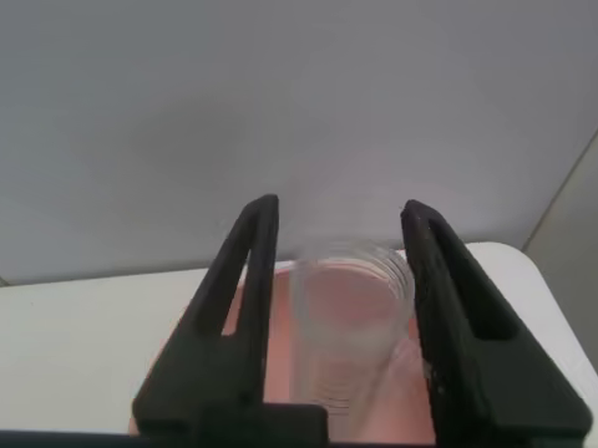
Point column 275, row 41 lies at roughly 180 millimetres from the camera.
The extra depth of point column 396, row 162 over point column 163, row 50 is 64 millimetres.
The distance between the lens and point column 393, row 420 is 209 millimetres.
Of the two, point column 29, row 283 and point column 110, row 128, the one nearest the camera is point column 110, row 128.
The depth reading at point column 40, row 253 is 271 millimetres.
